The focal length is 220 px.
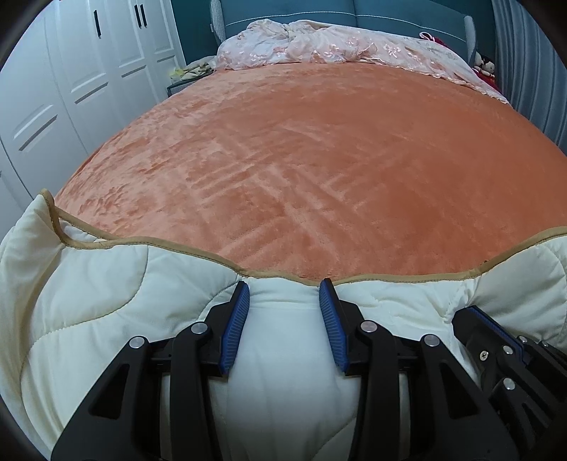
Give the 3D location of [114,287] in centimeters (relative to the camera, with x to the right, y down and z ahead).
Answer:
(-8.9, 3.0, 8.8)

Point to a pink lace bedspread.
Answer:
[337,46]

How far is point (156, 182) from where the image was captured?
0.213 m

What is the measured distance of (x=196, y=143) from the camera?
0.263 metres

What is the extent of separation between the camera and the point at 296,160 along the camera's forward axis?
7.87 inches

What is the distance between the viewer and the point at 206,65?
1.154 meters

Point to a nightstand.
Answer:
[179,88]

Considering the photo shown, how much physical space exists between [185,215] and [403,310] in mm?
170

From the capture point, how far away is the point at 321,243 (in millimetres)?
135

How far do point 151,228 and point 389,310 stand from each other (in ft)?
0.612

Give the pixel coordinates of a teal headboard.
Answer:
(354, 14)

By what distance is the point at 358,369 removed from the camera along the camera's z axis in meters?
0.062

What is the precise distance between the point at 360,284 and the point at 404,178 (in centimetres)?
11.3

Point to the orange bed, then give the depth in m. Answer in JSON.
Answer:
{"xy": [319, 170], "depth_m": 0.185}

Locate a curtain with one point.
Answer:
(532,71)

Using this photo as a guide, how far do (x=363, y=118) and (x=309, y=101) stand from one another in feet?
0.383

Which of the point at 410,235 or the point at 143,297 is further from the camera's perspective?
the point at 410,235

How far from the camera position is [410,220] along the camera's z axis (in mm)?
137

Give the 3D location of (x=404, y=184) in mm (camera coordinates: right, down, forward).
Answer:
(103, -39, 162)

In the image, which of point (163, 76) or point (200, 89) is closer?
point (200, 89)

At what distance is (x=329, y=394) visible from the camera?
6.2 cm

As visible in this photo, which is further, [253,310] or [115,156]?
[115,156]
